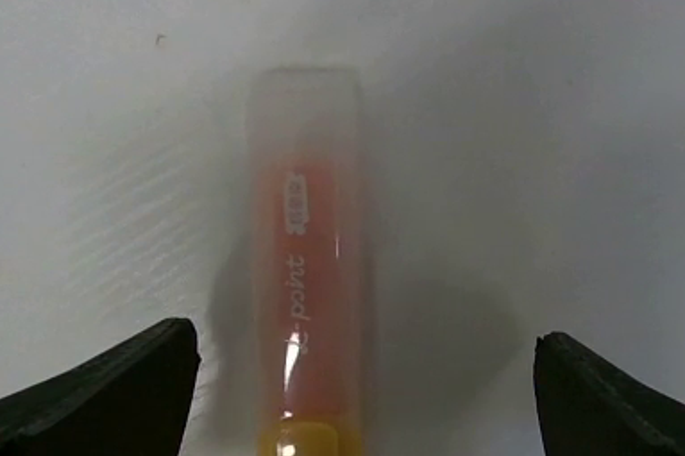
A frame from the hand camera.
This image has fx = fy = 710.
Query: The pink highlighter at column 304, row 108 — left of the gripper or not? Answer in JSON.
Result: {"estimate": true}
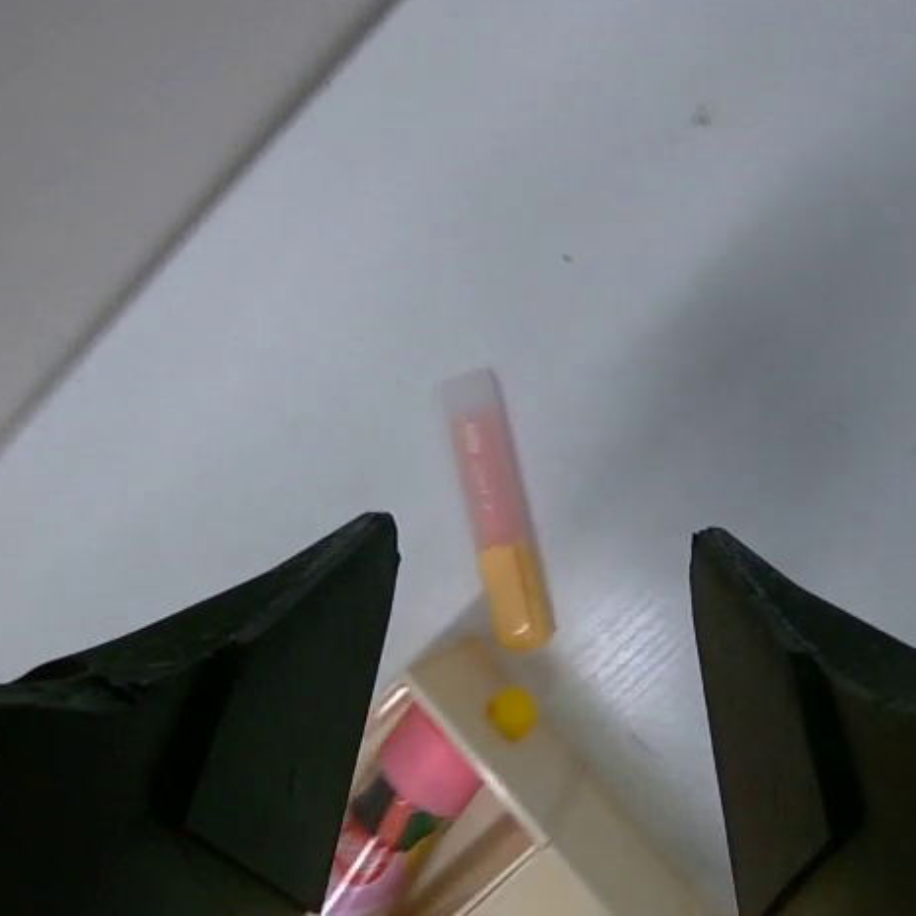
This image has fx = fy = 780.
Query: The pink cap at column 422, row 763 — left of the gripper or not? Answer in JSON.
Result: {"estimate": true}
